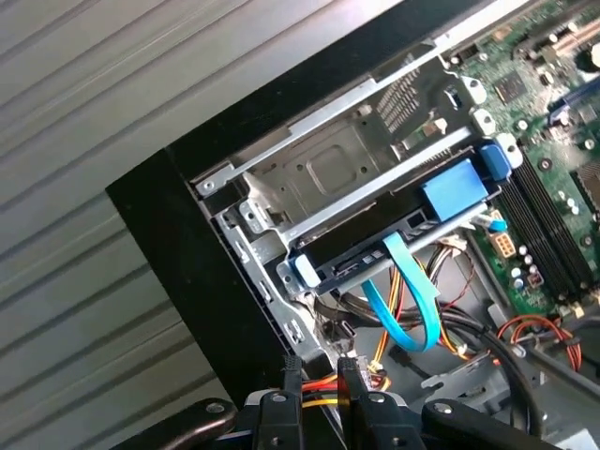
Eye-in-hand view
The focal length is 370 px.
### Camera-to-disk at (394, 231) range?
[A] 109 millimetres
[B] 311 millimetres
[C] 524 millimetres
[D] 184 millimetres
[D] 184 millimetres

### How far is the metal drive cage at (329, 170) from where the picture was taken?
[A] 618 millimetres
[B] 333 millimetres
[B] 333 millimetres

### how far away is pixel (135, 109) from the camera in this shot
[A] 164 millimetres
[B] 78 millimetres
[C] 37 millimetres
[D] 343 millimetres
[D] 343 millimetres

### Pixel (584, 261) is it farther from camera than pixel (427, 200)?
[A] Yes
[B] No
[A] Yes

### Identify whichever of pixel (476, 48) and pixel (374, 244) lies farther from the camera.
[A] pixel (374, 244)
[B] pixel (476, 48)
[B] pixel (476, 48)

